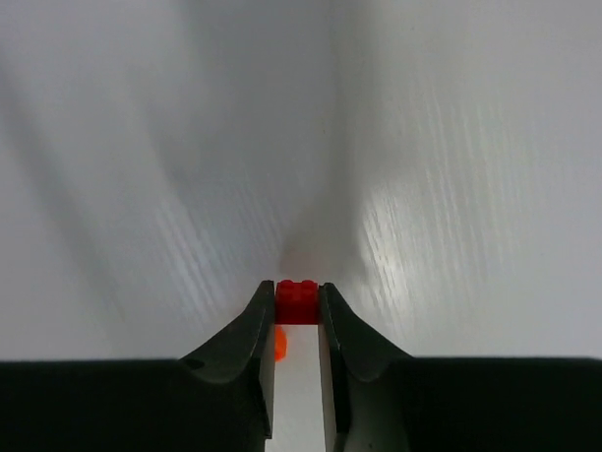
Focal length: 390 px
pixel (x=335, y=258) distance to camera: 16 cm.
lens-to-pixel (x=567, y=24) distance: 13 cm.
real distance pixel (x=331, y=191) to pixel (x=483, y=338): 9 cm.
depth reading for pixel (x=110, y=291): 16 cm.
